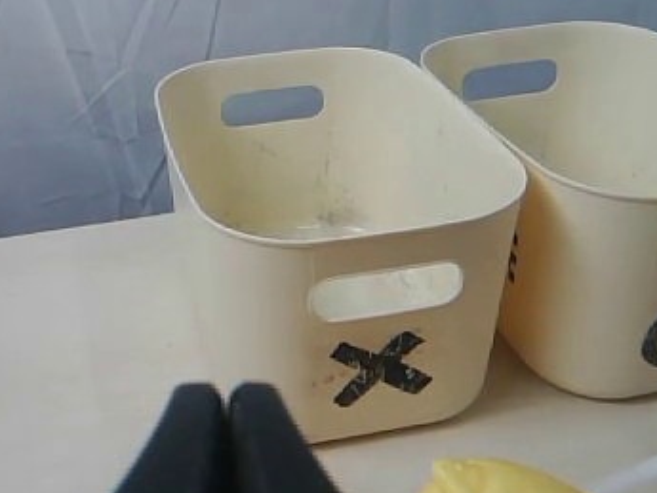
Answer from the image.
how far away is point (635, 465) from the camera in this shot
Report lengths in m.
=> 0.531 m.
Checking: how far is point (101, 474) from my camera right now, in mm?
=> 508 mm.
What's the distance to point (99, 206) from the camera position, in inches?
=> 35.5 in.
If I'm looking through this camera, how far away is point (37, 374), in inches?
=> 22.6 in.
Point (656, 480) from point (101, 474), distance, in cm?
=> 28.6 cm.
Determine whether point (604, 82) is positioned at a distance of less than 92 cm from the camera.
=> Yes.
